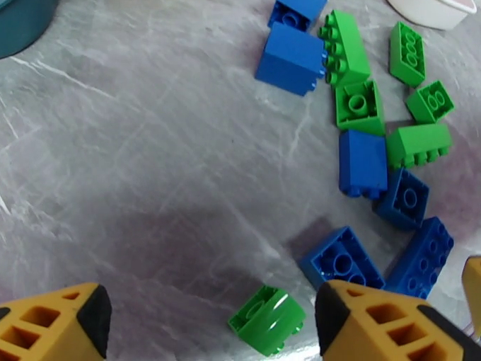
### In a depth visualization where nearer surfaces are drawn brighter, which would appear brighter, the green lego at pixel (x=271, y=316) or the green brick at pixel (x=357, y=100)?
the green lego

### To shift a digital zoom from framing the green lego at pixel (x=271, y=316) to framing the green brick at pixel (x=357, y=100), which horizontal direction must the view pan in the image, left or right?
right

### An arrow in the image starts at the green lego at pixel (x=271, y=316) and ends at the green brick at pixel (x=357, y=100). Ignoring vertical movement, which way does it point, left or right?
right

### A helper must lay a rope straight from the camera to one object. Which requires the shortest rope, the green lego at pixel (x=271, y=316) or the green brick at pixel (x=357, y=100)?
the green lego

